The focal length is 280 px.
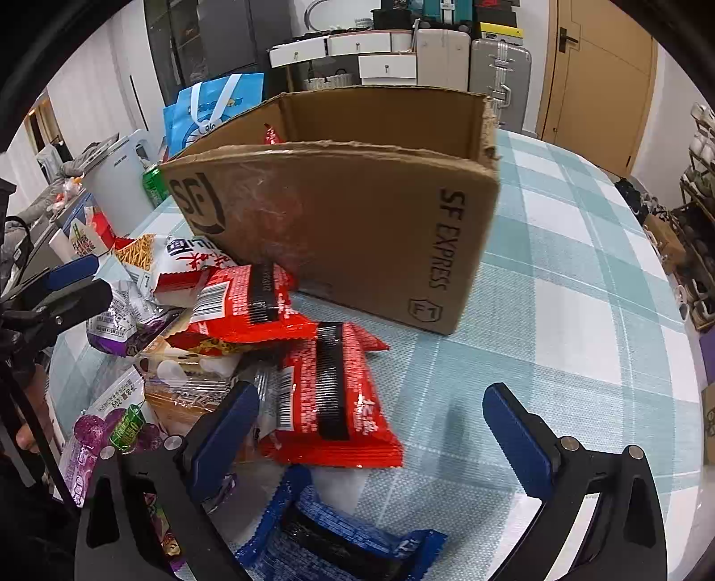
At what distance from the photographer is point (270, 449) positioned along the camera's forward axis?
114mm

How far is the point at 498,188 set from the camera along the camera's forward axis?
3.18 inches

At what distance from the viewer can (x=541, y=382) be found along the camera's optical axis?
14.4 cm

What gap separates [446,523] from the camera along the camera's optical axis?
104 mm

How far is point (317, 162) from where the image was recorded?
98mm

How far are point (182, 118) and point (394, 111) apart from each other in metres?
0.630

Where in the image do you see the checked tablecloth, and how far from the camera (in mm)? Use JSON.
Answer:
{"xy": [581, 313], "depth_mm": 171}

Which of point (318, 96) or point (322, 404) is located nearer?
point (322, 404)

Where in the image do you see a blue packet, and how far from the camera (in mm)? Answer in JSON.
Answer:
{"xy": [339, 540], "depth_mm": 82}

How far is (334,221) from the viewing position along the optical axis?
4.79 inches

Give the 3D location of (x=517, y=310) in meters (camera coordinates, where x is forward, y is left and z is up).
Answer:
(0.176, -0.104, -0.001)

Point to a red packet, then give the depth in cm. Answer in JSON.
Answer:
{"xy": [330, 397], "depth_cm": 11.1}

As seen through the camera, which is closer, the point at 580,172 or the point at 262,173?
the point at 262,173

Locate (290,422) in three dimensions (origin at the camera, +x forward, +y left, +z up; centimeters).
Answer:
(10.6, 3.4, -4.8)

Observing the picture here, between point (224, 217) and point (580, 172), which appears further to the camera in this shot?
point (580, 172)

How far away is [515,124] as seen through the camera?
130.5 centimetres

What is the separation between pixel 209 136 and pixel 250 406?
20.9 centimetres

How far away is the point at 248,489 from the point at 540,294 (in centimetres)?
23.8

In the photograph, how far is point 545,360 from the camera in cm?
15.2

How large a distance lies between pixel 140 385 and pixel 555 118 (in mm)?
2654
